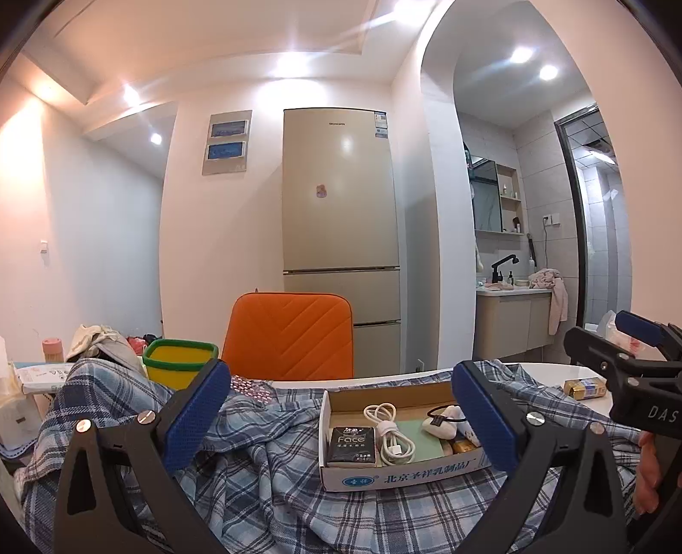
i need the depth for pixel [293, 407]
Measure in m. -> 0.39
What's the camera's distance to pixel [116, 221] in m? -> 2.13
Is the gap between the camera and pixel [249, 179] smaller than 0.8 m? -> no
How much further away from here is pixel [202, 231] than pixel [449, 113] in m? -> 0.24
whats closer to the camera pixel [409, 129] or pixel [407, 403] -> pixel [407, 403]
How far is pixel [116, 221] to pixel [293, 407] in m? -> 3.12
